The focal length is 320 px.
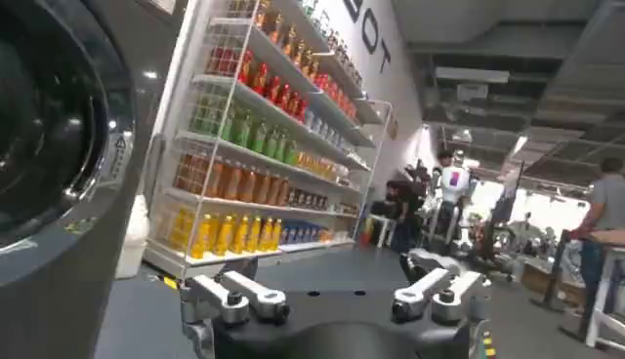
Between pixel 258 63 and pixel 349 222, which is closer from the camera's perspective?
pixel 258 63

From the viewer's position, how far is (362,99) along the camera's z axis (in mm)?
3219

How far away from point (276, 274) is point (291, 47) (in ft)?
4.936

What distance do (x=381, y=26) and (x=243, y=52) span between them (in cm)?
305.5

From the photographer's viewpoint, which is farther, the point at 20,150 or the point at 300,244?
the point at 300,244

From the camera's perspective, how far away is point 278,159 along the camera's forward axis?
222.5cm

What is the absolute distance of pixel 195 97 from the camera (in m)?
1.658

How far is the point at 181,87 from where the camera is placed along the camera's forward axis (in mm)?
1592

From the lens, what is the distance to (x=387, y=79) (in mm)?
4701

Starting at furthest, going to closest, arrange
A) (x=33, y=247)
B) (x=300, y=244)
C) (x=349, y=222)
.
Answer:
(x=349, y=222), (x=300, y=244), (x=33, y=247)

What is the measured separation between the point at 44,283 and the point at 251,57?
1315mm

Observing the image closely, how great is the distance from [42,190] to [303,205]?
240.1 cm

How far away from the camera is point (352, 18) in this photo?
3.208 metres

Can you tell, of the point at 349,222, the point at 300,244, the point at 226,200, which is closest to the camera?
the point at 226,200

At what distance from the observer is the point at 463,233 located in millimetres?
3696

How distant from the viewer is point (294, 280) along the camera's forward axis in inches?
87.79

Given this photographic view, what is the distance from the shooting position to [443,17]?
4074 millimetres

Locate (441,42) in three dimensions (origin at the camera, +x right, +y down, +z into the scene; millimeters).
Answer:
(1806, -2061, 4617)

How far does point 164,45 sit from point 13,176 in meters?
0.411

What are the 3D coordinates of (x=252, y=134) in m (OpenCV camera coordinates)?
(-0.386, -0.312, 1.956)

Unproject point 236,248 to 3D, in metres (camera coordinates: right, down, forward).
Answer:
(-0.499, 0.391, 2.027)

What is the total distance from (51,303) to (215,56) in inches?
52.46

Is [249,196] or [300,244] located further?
[300,244]
